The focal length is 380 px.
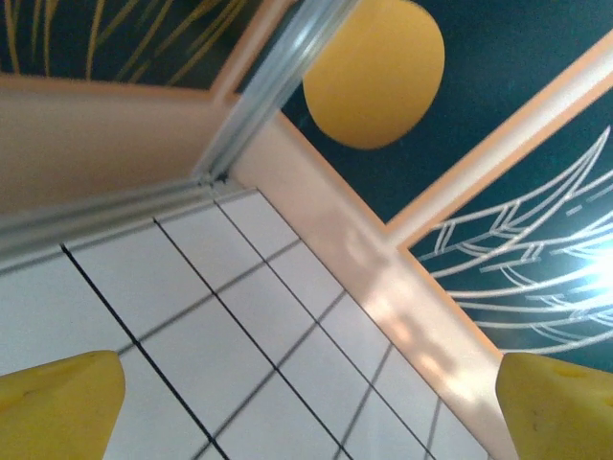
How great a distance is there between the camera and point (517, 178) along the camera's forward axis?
0.422 metres

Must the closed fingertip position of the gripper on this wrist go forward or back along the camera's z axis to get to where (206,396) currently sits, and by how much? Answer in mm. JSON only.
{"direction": "forward", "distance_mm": 225}

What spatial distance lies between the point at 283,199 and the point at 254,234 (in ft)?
0.283

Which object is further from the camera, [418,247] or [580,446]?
[418,247]

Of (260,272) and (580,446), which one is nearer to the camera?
(580,446)

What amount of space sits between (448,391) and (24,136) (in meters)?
0.567

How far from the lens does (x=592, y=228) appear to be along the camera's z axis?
15.86 inches

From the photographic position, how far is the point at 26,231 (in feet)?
1.025

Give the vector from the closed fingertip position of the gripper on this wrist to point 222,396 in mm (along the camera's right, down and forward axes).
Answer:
(-73, 108, 234)

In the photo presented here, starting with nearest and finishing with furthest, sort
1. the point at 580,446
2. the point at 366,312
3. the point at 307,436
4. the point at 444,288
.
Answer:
the point at 580,446
the point at 307,436
the point at 444,288
the point at 366,312

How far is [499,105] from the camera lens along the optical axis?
411 mm

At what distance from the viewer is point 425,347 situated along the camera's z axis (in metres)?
0.523

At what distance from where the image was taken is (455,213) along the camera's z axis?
461 millimetres

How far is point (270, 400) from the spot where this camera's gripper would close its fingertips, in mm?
293

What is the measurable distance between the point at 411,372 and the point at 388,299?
0.106 metres

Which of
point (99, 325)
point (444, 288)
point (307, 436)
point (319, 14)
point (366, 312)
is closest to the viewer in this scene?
point (99, 325)

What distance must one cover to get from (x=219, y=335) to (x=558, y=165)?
39.5 centimetres

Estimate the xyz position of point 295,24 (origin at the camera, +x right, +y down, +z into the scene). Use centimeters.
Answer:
(-1.1, -24.5, 44.5)

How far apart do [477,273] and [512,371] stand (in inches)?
16.37

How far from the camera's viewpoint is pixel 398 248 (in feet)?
1.654

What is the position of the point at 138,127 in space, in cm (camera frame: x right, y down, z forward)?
(-17.4, -10.9, 39.4)

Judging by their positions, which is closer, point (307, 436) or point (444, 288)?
point (307, 436)

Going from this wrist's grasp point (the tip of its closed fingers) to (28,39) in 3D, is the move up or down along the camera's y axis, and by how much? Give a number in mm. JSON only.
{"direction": "up", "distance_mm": 161}

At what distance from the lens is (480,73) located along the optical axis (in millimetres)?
410

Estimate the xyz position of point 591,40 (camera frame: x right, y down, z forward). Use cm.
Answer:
(27.7, -18.5, 36.3)

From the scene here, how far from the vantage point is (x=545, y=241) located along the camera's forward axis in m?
0.426

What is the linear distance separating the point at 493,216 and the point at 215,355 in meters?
0.345
